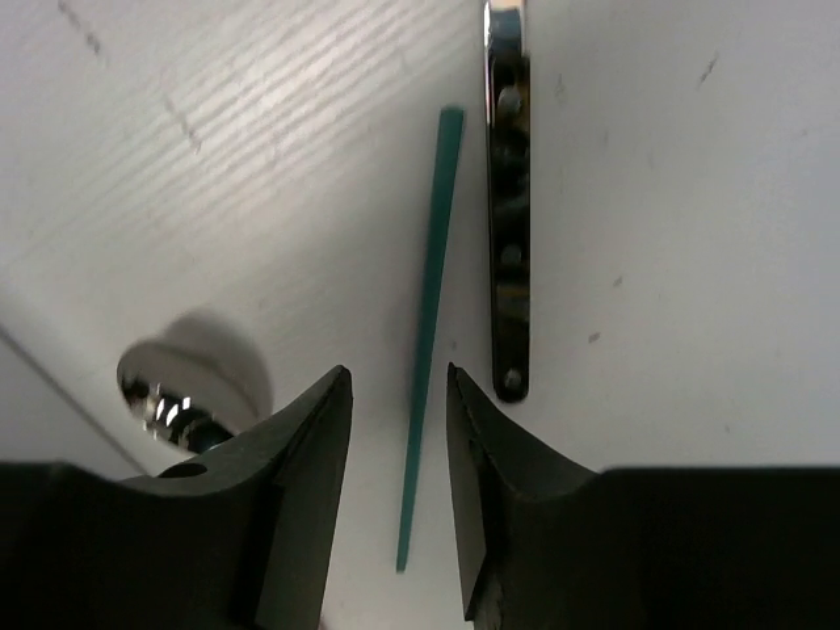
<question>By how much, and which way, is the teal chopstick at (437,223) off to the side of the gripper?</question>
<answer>right 0.012 meters</answer>
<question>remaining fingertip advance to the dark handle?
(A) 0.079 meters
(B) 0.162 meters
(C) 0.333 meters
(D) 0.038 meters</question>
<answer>D</answer>
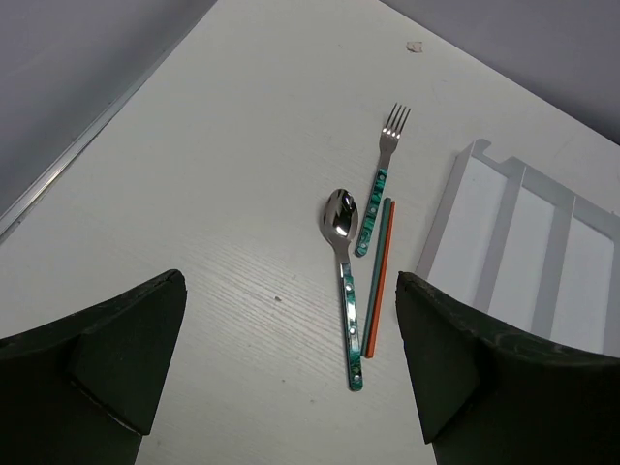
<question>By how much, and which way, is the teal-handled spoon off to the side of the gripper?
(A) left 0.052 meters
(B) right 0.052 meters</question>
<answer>B</answer>
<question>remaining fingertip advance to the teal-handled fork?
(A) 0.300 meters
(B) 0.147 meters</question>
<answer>A</answer>
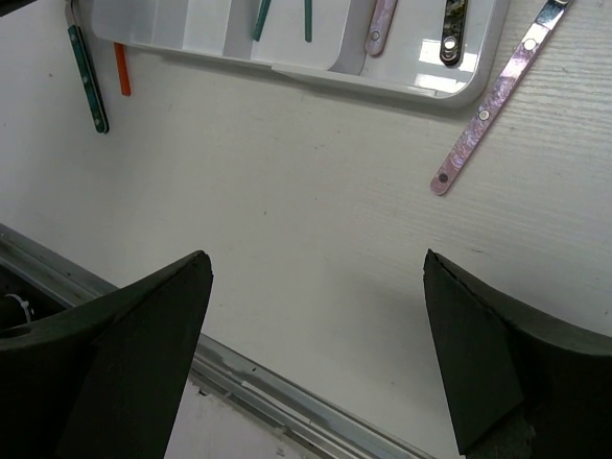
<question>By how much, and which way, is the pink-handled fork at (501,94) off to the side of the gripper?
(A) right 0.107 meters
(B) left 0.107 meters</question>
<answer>A</answer>
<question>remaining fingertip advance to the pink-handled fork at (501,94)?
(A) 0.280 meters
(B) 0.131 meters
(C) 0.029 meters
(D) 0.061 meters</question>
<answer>B</answer>
